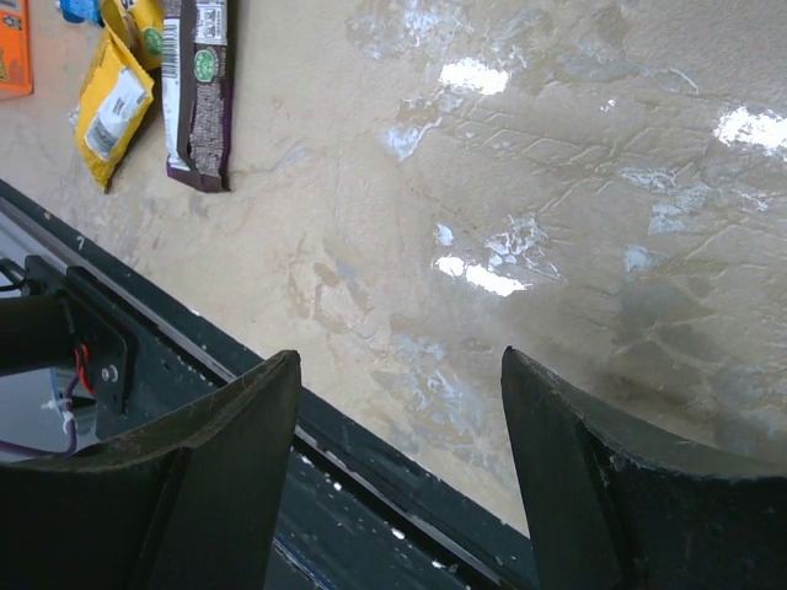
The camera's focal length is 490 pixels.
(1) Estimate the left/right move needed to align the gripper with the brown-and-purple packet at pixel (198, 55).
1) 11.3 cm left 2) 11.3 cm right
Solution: 1
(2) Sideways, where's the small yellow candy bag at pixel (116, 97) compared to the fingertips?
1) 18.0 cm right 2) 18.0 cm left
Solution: 2
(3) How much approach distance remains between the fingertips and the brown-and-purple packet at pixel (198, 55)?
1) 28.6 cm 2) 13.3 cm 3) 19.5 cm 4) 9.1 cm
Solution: 3
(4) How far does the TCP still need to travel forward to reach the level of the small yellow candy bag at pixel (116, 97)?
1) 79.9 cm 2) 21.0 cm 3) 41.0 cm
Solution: 2
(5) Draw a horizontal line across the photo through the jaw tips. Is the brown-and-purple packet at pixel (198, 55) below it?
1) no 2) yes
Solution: 1
